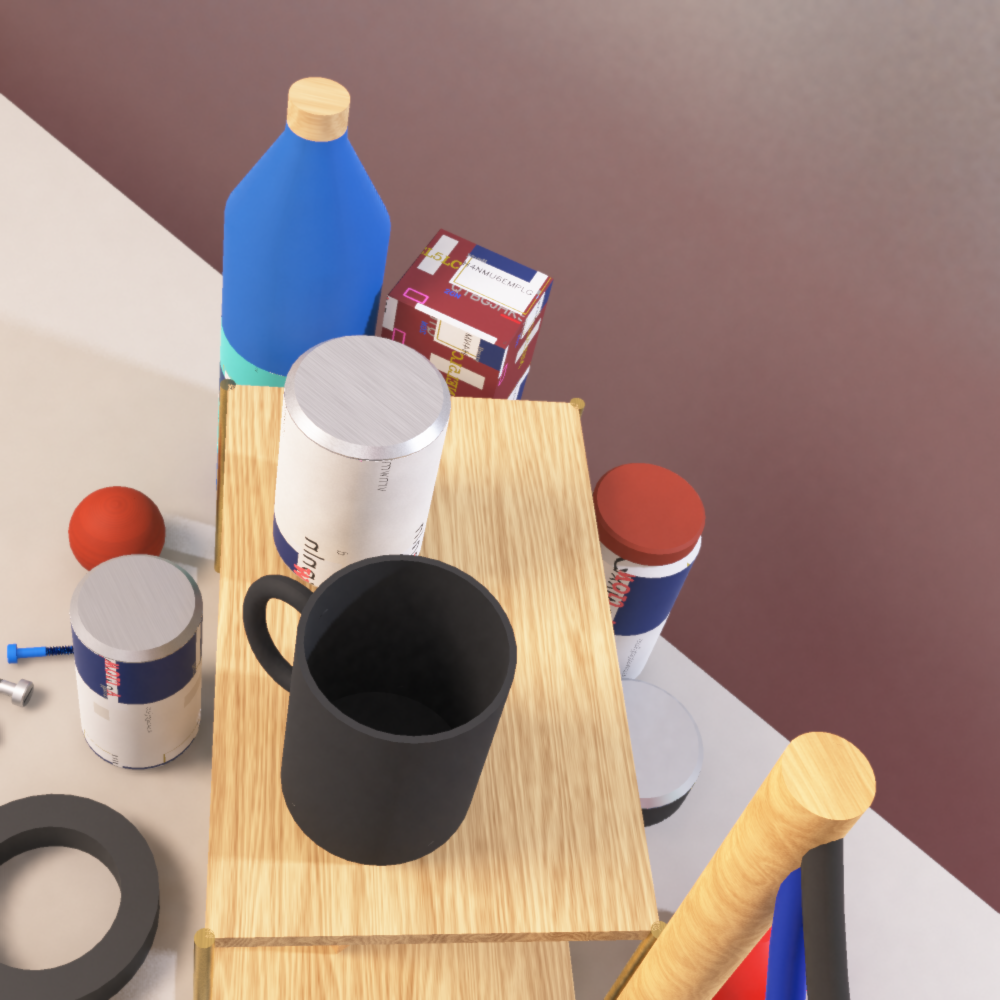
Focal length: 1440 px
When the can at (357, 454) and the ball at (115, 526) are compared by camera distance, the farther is the ball.
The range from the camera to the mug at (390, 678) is 653 millimetres.
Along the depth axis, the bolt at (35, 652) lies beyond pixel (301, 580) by 132 millimetres.
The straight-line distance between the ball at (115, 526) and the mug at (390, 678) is 264 millimetres.
